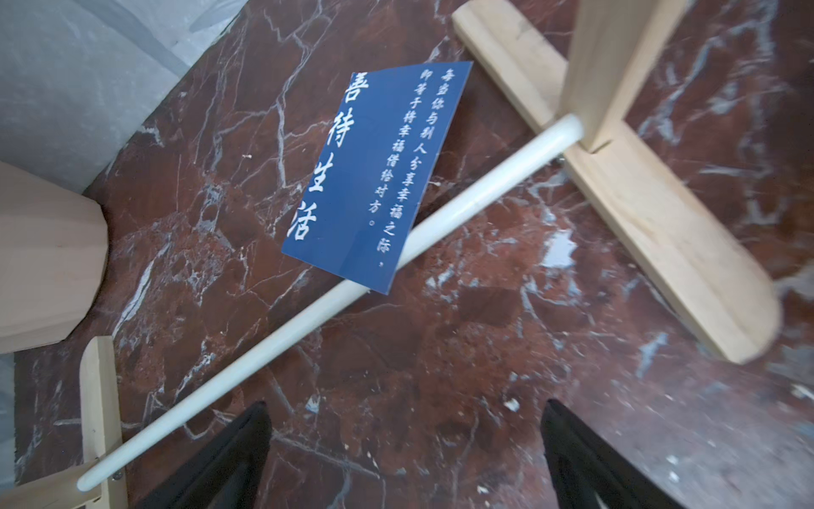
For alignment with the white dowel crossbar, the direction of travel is right.
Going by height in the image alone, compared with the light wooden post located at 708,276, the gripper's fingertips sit lower.
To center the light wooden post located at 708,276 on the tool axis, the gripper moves 12.6 cm to the right and 2.6 cm up.
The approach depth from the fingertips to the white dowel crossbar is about 8.5 cm.
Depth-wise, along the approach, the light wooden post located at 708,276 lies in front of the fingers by 3.9 cm.
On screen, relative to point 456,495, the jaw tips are higher.
